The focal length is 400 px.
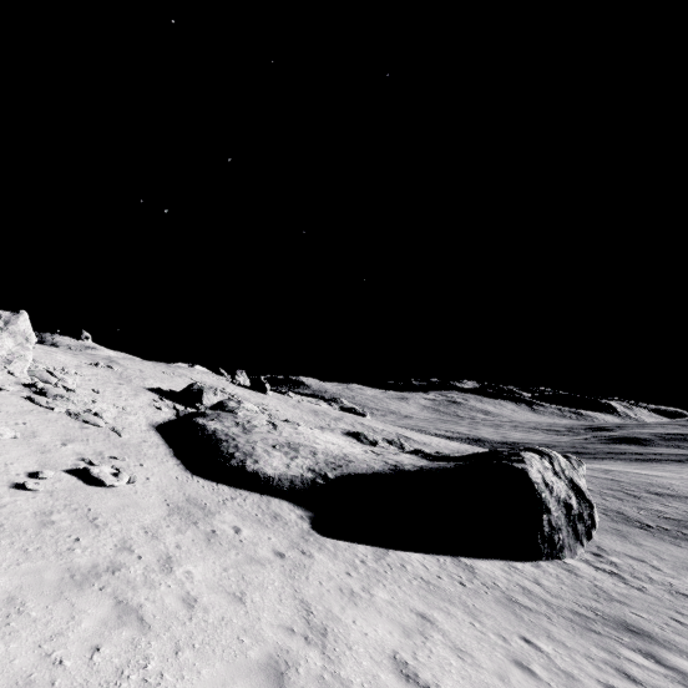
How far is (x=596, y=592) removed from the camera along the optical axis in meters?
15.8

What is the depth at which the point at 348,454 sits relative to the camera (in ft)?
76.5

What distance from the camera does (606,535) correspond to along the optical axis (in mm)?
25638

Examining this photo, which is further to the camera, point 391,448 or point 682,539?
point 391,448

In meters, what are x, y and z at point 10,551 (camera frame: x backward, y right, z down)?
(-7.20, -6.46, 4.05)

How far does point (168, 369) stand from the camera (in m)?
51.2

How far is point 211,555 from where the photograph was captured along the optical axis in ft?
32.0

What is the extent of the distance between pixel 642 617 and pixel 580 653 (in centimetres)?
595

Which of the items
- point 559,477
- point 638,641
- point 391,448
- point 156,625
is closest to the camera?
point 156,625

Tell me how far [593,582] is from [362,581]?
12.3 meters

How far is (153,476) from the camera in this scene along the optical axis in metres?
14.8

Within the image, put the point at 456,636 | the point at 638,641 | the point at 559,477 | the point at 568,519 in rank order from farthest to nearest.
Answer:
the point at 559,477 > the point at 568,519 > the point at 638,641 > the point at 456,636

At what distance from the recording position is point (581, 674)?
352 inches

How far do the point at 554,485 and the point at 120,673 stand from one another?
2167cm

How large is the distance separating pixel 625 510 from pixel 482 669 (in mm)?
31748

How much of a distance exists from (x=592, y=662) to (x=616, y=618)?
15.7 feet

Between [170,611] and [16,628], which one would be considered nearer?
[16,628]

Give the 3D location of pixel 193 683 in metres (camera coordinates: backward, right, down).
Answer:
(-5.31, -2.15, 4.86)

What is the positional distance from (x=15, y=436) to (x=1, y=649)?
10.4 m

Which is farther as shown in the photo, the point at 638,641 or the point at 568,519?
the point at 568,519

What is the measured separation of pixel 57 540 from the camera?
8134 mm

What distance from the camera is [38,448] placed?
42.5 feet

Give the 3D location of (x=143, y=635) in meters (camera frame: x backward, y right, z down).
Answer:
(-6.02, -3.23, 4.72)
